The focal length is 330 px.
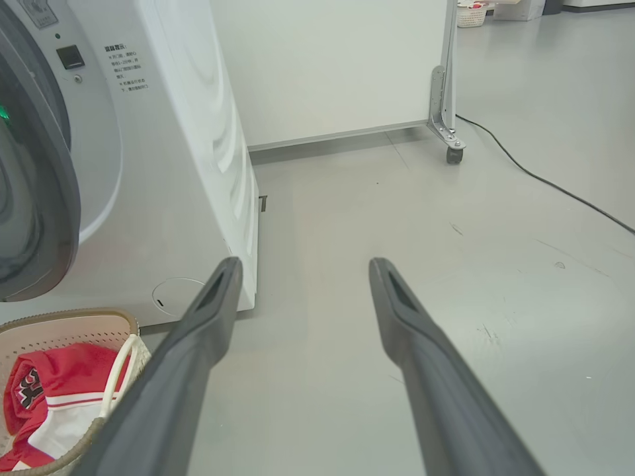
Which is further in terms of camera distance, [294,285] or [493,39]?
[493,39]

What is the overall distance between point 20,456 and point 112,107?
1.606ft

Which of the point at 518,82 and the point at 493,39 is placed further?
the point at 493,39

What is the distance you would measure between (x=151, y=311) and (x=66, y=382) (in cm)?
17.4

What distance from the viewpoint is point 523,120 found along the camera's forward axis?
1.195m

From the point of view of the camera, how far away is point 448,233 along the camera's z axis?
76.6 cm

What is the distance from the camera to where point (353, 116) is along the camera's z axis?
3.462ft

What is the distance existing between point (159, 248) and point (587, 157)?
1132 millimetres

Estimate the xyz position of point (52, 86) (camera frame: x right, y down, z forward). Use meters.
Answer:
(-0.300, -0.173, 0.350)

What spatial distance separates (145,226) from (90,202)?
8.1cm

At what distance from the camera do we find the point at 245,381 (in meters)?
0.521

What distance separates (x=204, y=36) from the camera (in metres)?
0.595

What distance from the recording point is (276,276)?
0.715 m

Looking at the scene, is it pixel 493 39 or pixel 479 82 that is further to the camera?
pixel 493 39

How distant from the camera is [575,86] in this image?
1378 mm

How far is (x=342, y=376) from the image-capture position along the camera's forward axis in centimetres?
51.5

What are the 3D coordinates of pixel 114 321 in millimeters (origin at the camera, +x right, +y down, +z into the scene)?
(-322, 132, 478)

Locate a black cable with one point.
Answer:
[563, 190]
